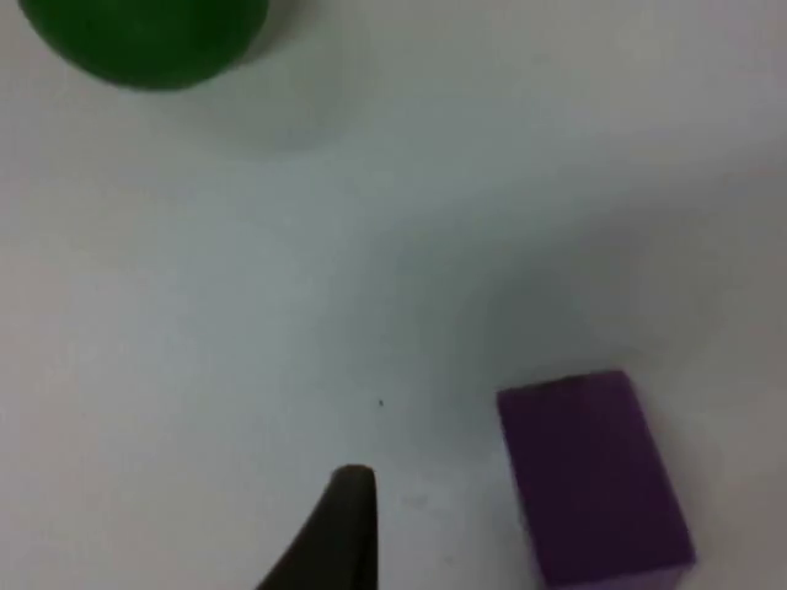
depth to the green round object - 0.13 meters.
